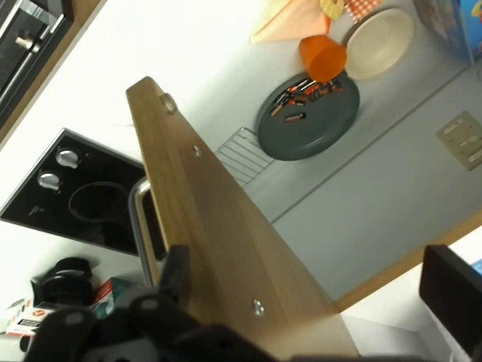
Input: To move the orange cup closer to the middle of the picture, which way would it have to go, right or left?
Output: left
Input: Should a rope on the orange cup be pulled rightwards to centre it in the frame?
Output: no
